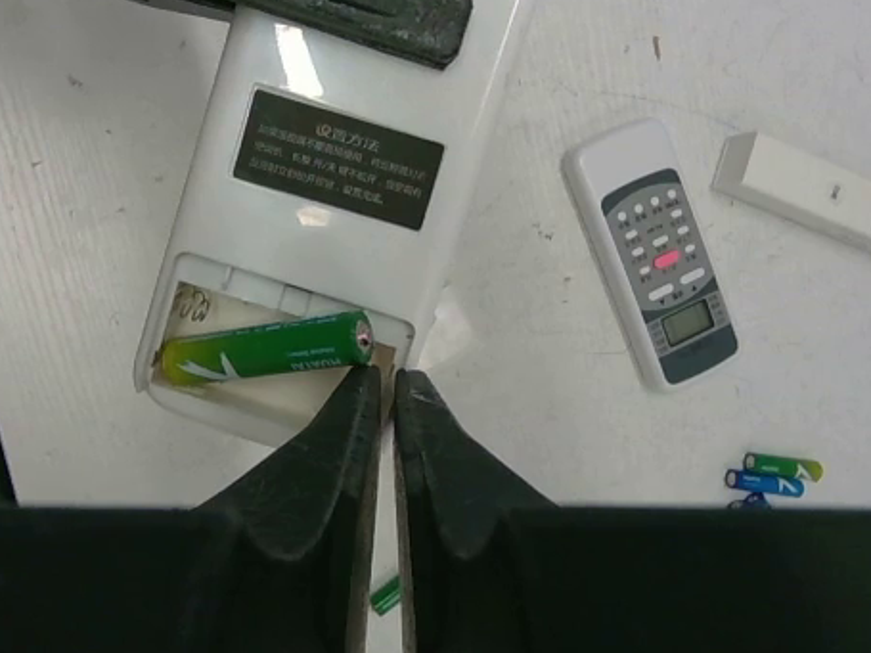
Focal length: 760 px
If the image were rotated 90 degrees counterclockwise, would the remote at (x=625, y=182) be above or below the green battery at (x=322, y=341)? above
Using a heat-style depth colormap where near is light and far is dark, would the remote or the green battery at (x=322, y=341) be the darker patch? Answer the green battery at (x=322, y=341) or the remote. the remote
If you edit the photo so the green battery at (x=322, y=341) and the remote trade places, would the green battery at (x=322, y=341) then be on the left or right of the remote? right
Using screen coordinates where y increases downward, is the dy needed to move a cursor from the remote to the green battery at (x=322, y=341) positive or negative? positive
For the remote and the green battery at (x=322, y=341) to be equally far from the camera by moving only the green battery at (x=322, y=341), should the green battery at (x=322, y=341) go toward the camera or away from the camera? away from the camera
